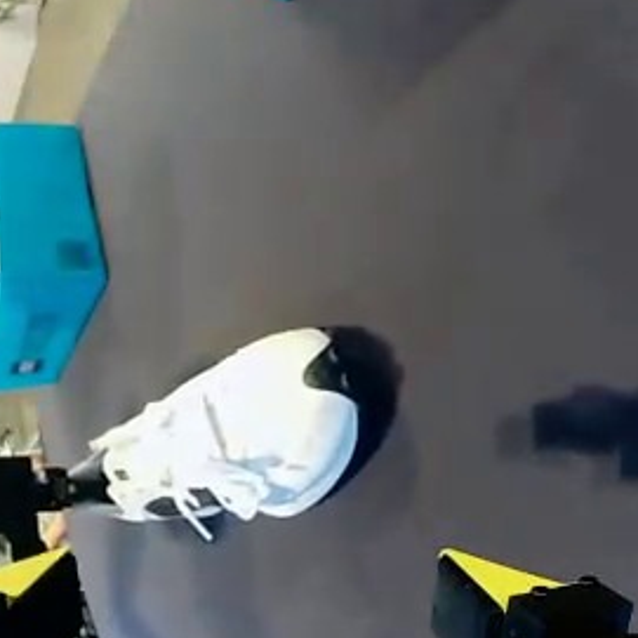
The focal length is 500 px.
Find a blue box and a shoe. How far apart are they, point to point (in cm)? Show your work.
Blue box: pixel (34, 307), depth ≈ 59.9 cm
Shoe: pixel (255, 436), depth ≈ 27.1 cm
Gap across the image ≈ 31.9 cm
Depth gap = 59.9 - 27.1 = 32.8 cm
Distance = sqrt(gap across the image^2 + depth gap^2) = sqrt(31.9^2 + 32.8^2) = 45.8 cm
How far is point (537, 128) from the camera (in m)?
0.182
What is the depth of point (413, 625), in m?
0.274
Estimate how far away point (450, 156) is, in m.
0.223
